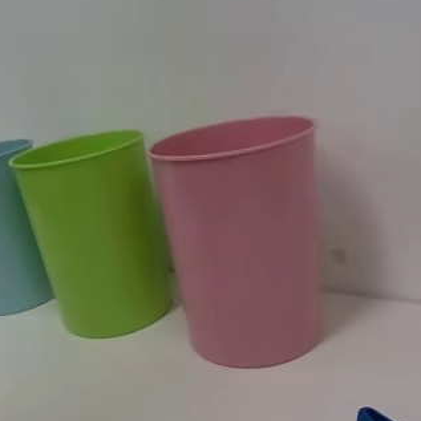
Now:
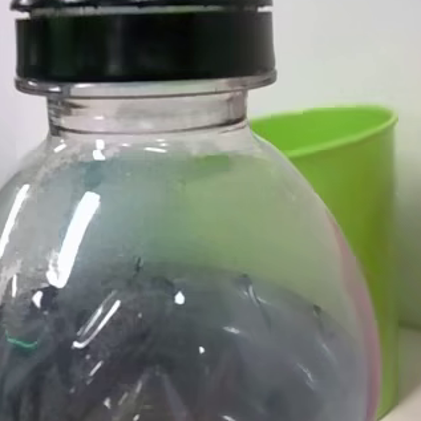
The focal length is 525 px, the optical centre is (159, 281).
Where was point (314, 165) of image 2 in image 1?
[89, 163]
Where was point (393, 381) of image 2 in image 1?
[162, 297]
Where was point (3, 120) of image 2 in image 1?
out of view
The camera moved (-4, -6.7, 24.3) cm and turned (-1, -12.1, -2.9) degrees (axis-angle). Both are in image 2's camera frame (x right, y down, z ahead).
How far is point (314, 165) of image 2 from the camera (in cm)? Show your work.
Match in image 1: (89, 163)
Lens distortion: small
Without the rotation = (89, 163) rotated by (1, 12.1, 2.9) degrees = (207, 153)
Shift in x = 207 - 314 = -107 px
Pixels from centre = 207 - 159 = 48 px
Depth = (focal length * move right - pixels from centre * move ahead) / shift = (525 * (-4) - 48 * 24.3) / (-107) = (-2100 - 1166.4) / (-107) = -3266.4 / (-107) = 30.5 cm
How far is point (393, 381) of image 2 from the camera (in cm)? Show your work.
Match in image 1: (162, 297)
Lens distortion: small
Without the rotation = (162, 297) rotated by (1, 12.1, 2.9) degrees = (274, 291)
Shift in x = 274 - 393 = -119 px
Pixels from centre = 274 - 159 = 115 px
Depth = (focal length * move right - pixels from centre * move ahead) / shift = (525 * (-4) - 115 * 24.3) / (-119) = (-2100 - 2794.5) / (-119) = -4894.5 / (-119) = 41.1 cm
